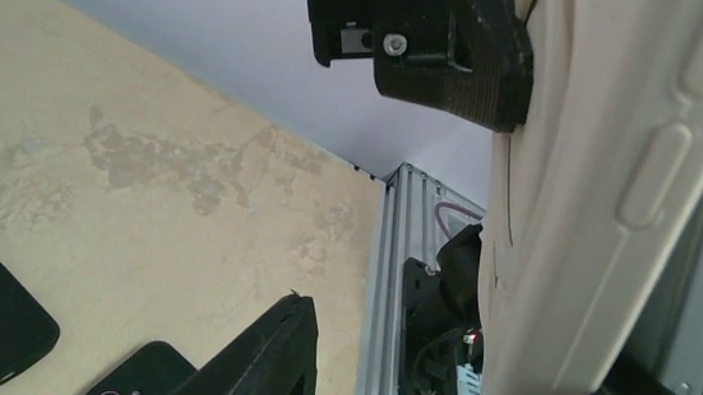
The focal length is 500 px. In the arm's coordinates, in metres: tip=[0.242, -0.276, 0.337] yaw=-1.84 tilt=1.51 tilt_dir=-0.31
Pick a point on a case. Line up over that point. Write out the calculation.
Case: pixel (638, 158)
Spot straight below the gripper: (416, 321)
Error right in the image ~ -0.010 m (as if seen from straight overhead; perspective puts the point's pixel right of the landing spot)
Error up in the image ~ -0.024 m (as if seen from straight overhead; perspective puts the point's pixel above the landing spot)
Image right, in the arm's axes = (cos(yaw), sin(yaw)) = (cos(-1.84), sin(-1.84)) = (-0.266, -0.964)
Image up, in the arm's axes = (-sin(yaw), cos(yaw)) = (0.964, -0.266)
Move = error right * image right + error up * image up = -0.010 * (-0.266, -0.964) + (-0.024) * (0.964, -0.266) = (-0.020, 0.016) m
New position = tip + move = (0.242, -0.276) + (-0.020, 0.016) = (0.222, -0.260) m
Distance to move = sqrt((-0.020)**2 + 0.016**2) = 0.026 m
Lined up before the move (within 0.02 m)? 0.026 >= 0.02, so no
